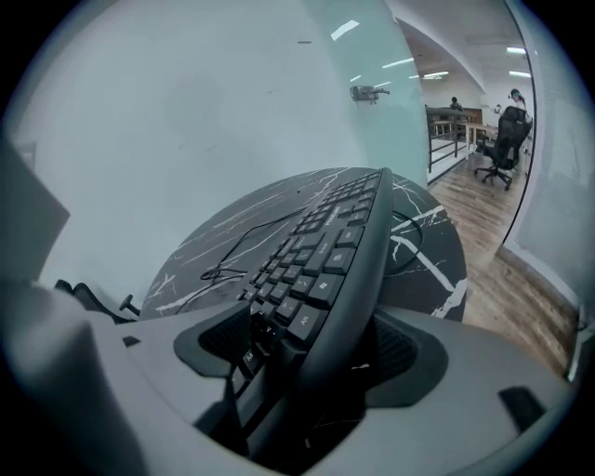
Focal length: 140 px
### Work out how far the spot at column 204, row 225 is from the camera's viewpoint. Measure in inches. Reply in plain English.
The camera sees the spot at column 204, row 225 at a depth of 21.5 in.

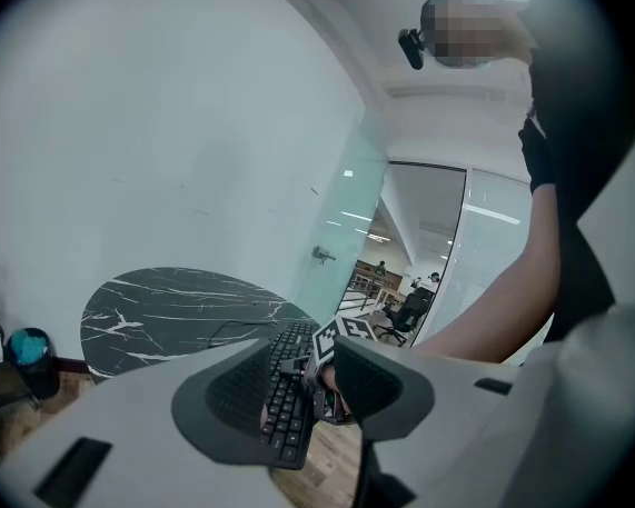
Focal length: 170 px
### Work out how far the spot at column 403, row 315 is from the camera's viewpoint. Measure in inches. Reply in plain English.
The camera sees the spot at column 403, row 315 at a depth of 97.6 in.

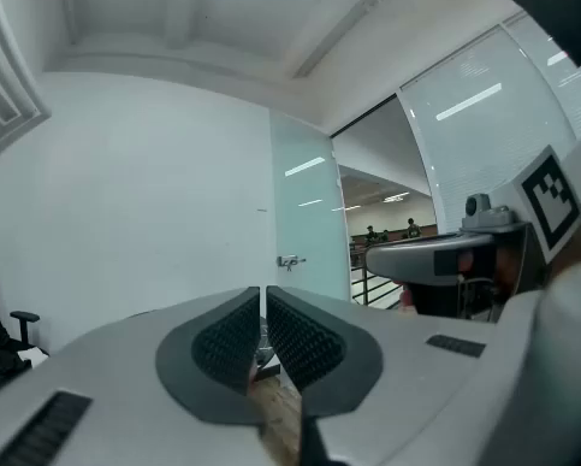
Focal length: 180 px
### Work out how far the spot at column 236, row 220 is from the camera's viewpoint. Measure in inches. Reply in plain English.
The camera sees the spot at column 236, row 220 at a depth of 52.1 in.

